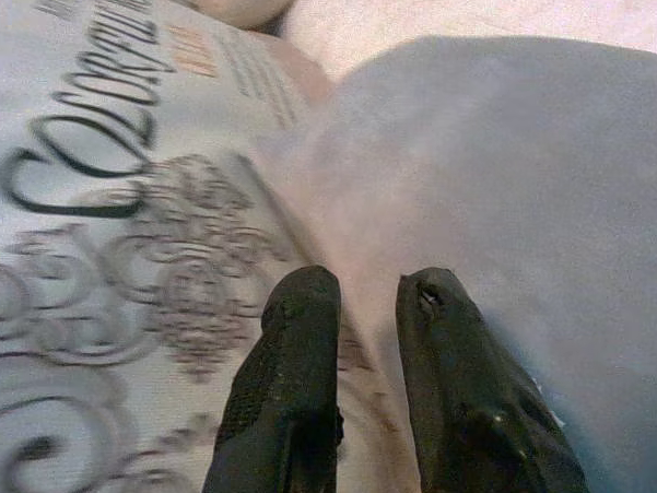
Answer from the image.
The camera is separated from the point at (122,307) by 16 centimetres.
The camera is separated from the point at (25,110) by 22 centimetres.
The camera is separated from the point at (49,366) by 13 centimetres.
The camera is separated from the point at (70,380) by 13 centimetres.
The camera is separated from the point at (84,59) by 30 centimetres.
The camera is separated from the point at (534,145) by 16 centimetres.
